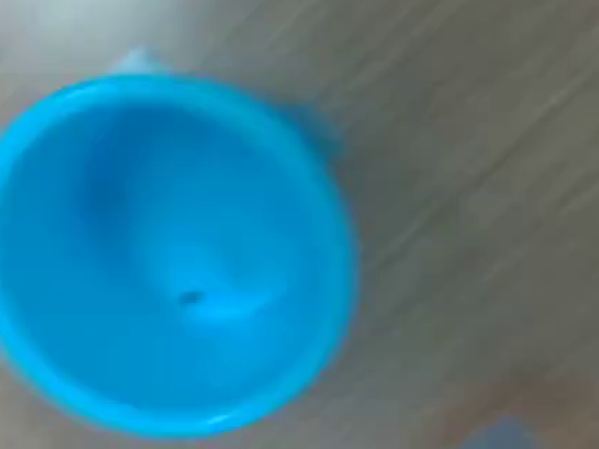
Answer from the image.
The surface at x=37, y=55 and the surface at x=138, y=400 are 12.1 centimetres apart.
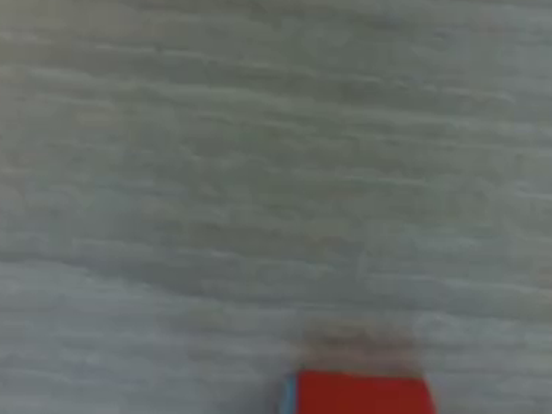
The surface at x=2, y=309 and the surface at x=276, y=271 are 5.4 centimetres apart.
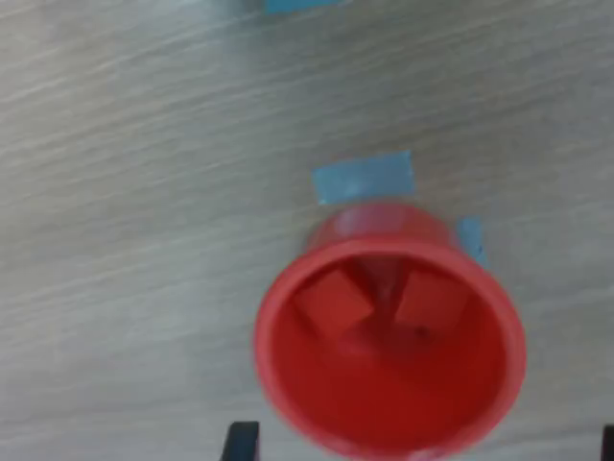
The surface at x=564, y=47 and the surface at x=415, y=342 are 13.9 centimetres apart.
